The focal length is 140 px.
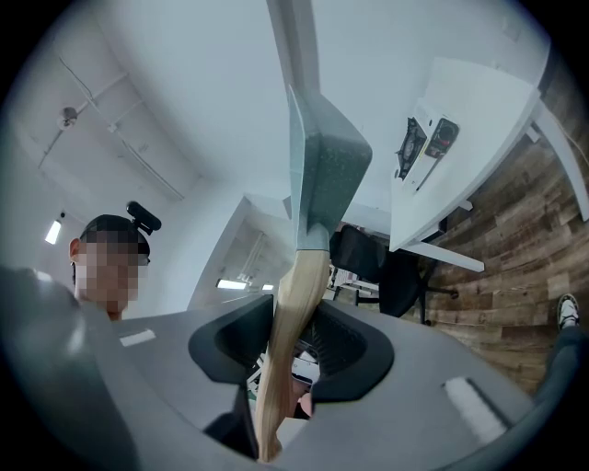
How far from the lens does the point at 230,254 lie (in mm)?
2740

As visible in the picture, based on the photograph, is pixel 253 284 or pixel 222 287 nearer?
pixel 222 287

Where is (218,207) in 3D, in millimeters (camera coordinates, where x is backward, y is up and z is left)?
(-1463, 282, 884)

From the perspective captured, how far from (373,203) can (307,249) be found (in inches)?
50.63

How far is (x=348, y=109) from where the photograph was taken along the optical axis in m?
0.663

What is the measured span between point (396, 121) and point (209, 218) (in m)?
1.860

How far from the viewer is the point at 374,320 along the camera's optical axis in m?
0.063

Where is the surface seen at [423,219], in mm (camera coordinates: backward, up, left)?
(-404, 46, -471)

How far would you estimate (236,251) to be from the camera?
115.01 inches

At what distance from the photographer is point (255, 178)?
140.4cm

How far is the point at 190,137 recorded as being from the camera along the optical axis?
3.451 ft

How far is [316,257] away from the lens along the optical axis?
0.088m

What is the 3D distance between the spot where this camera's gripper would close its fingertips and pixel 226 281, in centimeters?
309.2

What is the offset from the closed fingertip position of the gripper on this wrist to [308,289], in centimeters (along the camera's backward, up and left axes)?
(2.1, 1.6, -1.5)

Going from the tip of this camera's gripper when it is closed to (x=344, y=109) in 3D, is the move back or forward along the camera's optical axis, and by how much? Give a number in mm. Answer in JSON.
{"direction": "forward", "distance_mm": 560}

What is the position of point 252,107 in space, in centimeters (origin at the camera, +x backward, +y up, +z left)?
(-68.4, 79.3, 27.3)

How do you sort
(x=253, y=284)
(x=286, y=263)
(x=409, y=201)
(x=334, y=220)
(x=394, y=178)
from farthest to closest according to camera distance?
(x=286, y=263) > (x=253, y=284) > (x=394, y=178) > (x=409, y=201) > (x=334, y=220)

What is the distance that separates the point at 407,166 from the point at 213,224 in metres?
1.648

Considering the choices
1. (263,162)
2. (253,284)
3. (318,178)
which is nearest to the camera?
(318,178)

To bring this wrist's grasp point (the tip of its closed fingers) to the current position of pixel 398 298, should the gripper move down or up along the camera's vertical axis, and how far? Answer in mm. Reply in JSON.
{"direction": "down", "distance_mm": 453}

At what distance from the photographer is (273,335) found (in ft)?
0.289

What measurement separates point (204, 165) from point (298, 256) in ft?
6.428

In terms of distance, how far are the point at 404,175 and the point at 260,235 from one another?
3.296 metres

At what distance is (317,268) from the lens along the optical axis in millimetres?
87

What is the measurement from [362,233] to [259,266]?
3373mm

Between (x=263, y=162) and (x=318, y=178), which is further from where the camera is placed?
(x=263, y=162)

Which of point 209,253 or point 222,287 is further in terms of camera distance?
point 222,287
